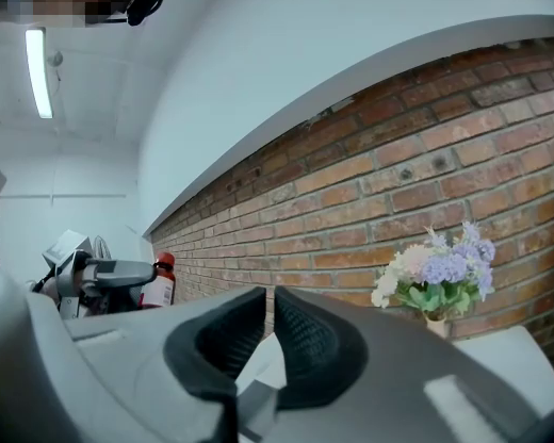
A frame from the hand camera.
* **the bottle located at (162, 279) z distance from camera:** 0.181 m
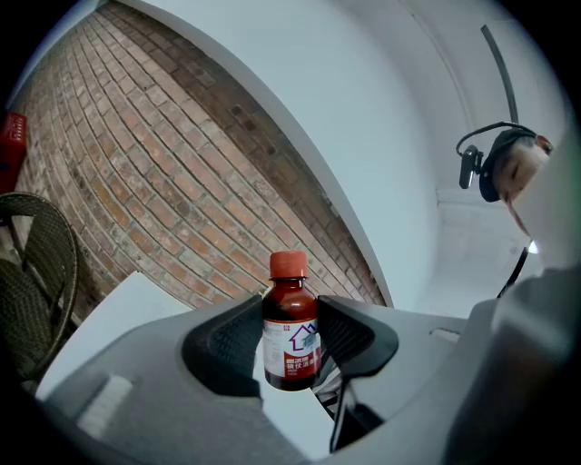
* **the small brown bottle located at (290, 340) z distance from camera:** 0.081 m
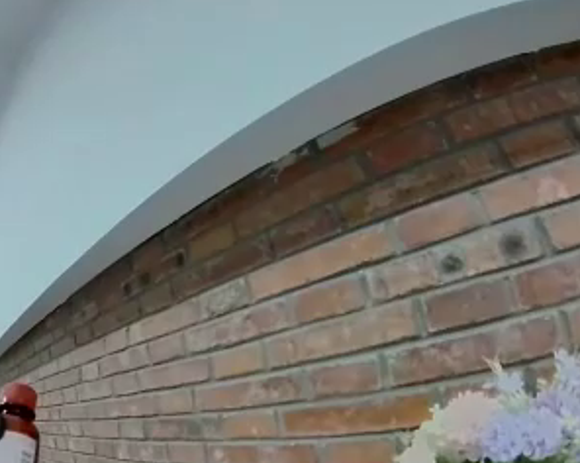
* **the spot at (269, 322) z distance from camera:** 0.475 m
